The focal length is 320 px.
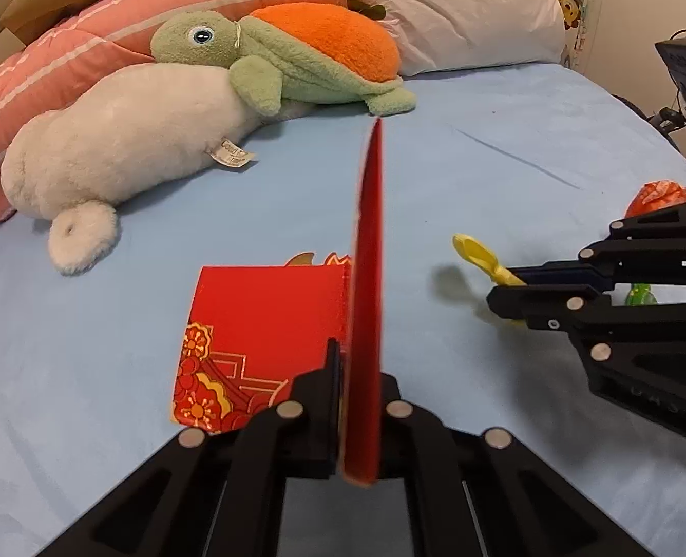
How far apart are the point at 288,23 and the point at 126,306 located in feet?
0.85

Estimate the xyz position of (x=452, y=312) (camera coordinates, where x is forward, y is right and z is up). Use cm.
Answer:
(15.6, 5.7, -1.8)

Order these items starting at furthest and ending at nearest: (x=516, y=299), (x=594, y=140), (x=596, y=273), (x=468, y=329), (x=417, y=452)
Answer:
(x=594, y=140) > (x=468, y=329) > (x=516, y=299) > (x=596, y=273) > (x=417, y=452)

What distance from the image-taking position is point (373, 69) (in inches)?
9.38

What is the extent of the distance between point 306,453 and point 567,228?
0.22 metres

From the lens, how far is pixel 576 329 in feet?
0.30

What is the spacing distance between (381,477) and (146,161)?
23.9cm

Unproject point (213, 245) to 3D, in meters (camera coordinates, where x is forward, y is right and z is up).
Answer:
(0.187, -0.082, 0.021)

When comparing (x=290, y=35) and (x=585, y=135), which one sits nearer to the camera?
(x=290, y=35)

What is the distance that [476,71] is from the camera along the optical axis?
0.35m

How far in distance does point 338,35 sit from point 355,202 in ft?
0.52

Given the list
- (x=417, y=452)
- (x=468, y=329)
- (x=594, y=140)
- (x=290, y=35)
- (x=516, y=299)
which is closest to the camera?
(x=417, y=452)

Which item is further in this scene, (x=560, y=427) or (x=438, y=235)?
(x=438, y=235)

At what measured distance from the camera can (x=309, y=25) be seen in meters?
0.21

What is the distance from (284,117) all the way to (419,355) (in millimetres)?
239

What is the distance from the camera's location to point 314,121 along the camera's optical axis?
26.3cm

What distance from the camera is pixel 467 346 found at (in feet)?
0.48

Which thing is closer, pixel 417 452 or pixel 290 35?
pixel 417 452

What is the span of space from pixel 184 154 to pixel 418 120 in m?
0.21

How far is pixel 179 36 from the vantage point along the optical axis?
0.19 m

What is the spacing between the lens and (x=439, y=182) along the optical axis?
212 millimetres

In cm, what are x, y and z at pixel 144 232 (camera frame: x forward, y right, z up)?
(19.8, -14.7, 3.3)

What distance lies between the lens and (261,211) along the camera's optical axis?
0.20m
